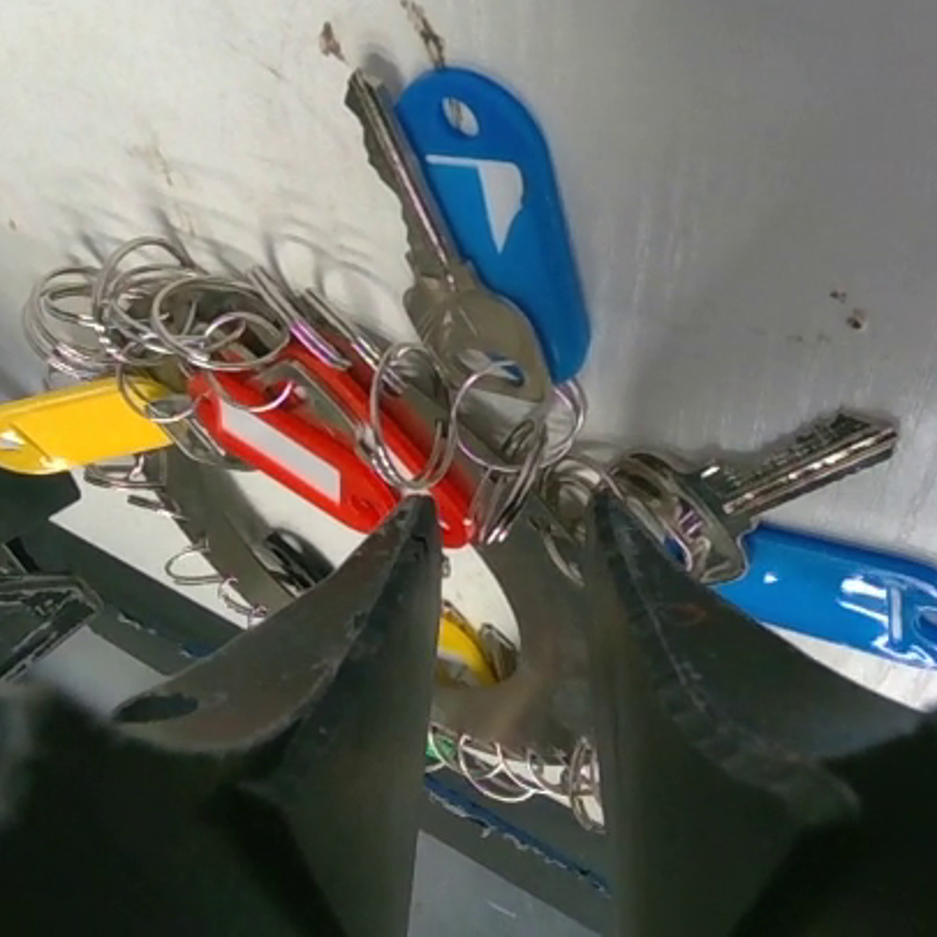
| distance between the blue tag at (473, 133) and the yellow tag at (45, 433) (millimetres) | 135 |
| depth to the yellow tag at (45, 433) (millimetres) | 211 |
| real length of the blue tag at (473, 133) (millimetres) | 44 |
